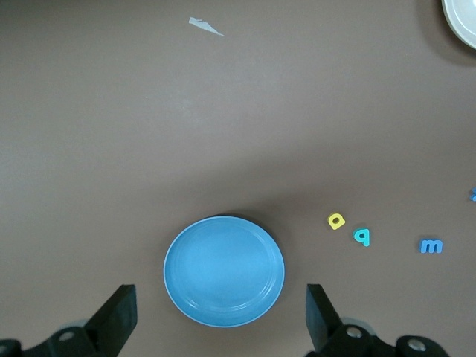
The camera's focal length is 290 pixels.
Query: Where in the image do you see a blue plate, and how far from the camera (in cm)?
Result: (224, 271), 49 cm
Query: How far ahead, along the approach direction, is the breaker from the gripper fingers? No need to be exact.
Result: The camera can't see the breaker from here.
